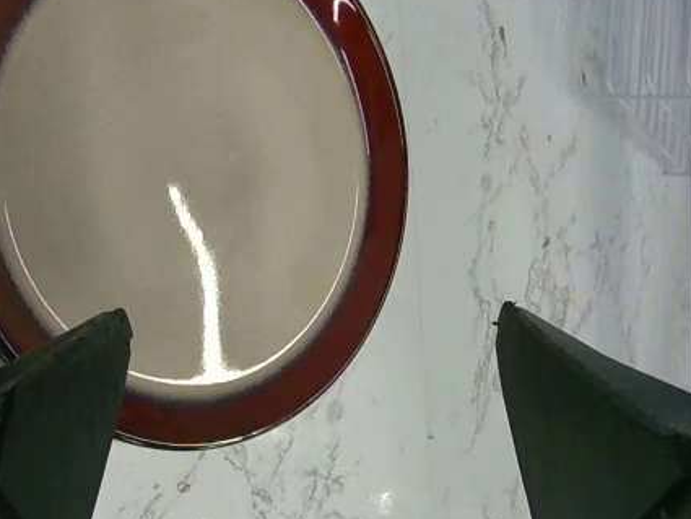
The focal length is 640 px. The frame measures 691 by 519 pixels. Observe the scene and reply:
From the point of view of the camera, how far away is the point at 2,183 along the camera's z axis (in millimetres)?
186

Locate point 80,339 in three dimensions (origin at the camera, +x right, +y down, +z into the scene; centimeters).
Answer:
(-5.0, 1.5, 11.9)

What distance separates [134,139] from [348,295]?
0.122 m

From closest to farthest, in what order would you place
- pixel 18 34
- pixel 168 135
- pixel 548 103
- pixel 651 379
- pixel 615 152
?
1. pixel 651 379
2. pixel 18 34
3. pixel 168 135
4. pixel 548 103
5. pixel 615 152

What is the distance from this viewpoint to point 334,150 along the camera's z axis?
11.40 inches

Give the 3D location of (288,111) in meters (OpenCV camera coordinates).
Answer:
(-0.024, -0.063, 0.270)

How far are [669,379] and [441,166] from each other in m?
0.472

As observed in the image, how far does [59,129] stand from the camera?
200 millimetres

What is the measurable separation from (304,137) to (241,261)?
6.2 cm

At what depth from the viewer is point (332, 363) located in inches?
11.22

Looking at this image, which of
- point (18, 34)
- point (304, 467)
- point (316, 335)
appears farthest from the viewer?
point (304, 467)

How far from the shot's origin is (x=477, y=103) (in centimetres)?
43.3

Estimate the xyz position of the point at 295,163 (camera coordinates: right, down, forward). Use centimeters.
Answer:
(-2.2, -4.2, 27.5)

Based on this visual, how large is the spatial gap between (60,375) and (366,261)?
205mm

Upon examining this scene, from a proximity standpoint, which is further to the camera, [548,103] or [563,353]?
[548,103]

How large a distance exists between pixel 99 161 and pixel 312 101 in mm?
102

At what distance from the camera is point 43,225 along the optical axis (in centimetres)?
19.8

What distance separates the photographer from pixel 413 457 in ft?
1.321

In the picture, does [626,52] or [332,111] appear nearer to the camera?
[332,111]

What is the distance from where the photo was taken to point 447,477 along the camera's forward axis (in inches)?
16.92

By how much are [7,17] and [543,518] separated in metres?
0.187

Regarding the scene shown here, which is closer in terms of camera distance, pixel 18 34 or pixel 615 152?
pixel 18 34

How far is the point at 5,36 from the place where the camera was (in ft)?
0.585
